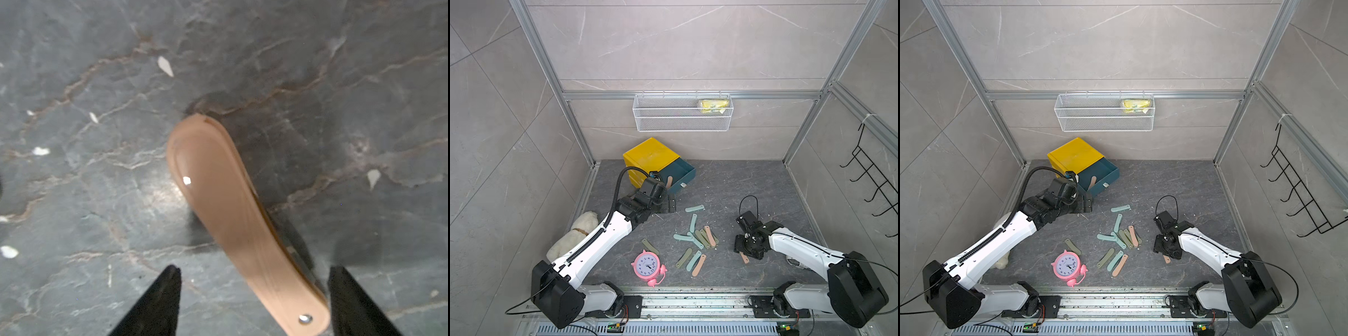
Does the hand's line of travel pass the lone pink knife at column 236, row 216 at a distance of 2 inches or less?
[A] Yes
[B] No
[A]

